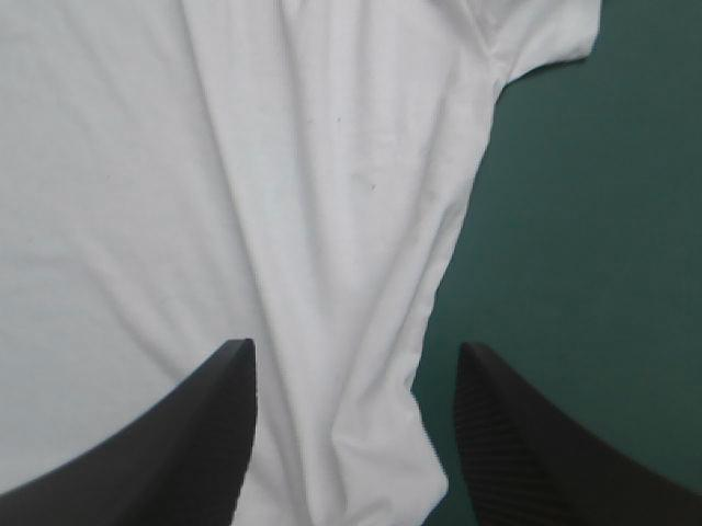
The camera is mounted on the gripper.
- the point at [406, 156] camera depth: 36 centimetres.
- the T-shirt at [219, 219] depth from viewpoint: 36 centimetres.
- straight-line distance the T-shirt at [219, 219] to the point at [337, 198]: 8 centimetres.
- spatial distance the point at [406, 156] to the point at [155, 24]: 21 centimetres.
- the point at [25, 372] distance to camera: 35 centimetres.
- 3D dist the point at [25, 372] to the point at [484, 119]: 34 centimetres.
- range to the point at [393, 232]: 34 centimetres.
- lens-to-point at [337, 198] distance: 35 centimetres.
